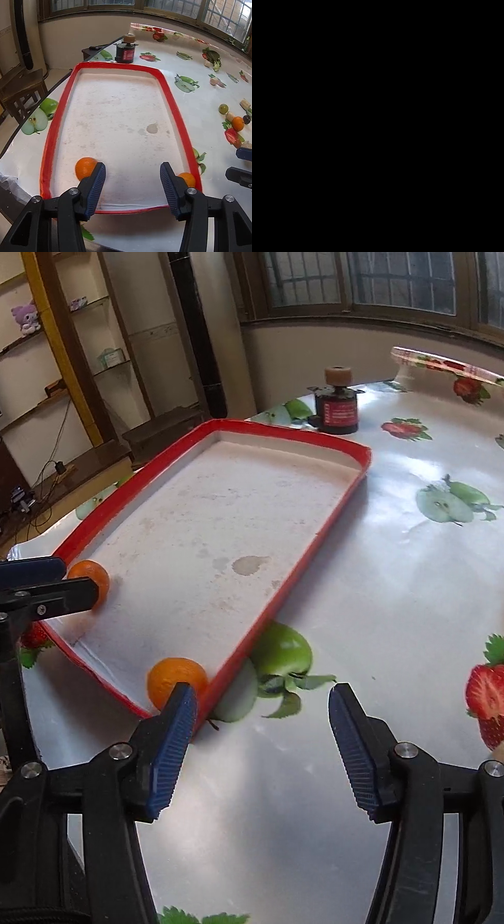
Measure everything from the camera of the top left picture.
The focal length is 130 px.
Of the shallow red-rimmed white tray at (x=104, y=64) and the spot at (x=165, y=227), the one nearer the lens is the spot at (x=165, y=227).
Of the spot at (x=29, y=114) and the spot at (x=71, y=35), the one nearer the lens is the spot at (x=29, y=114).
Of the spot at (x=171, y=67) and the spot at (x=98, y=177), the one nearer the lens is the spot at (x=98, y=177).
Of the spot at (x=93, y=45) and the spot at (x=175, y=60), the one nearer the lens is the spot at (x=175, y=60).
The Euclidean distance from the shallow red-rimmed white tray at (x=104, y=64) to the spot at (x=29, y=114) measures 20.1 cm.
The direct distance between the spot at (x=175, y=60) and the spot at (x=171, y=67) works out to 9.2 cm.
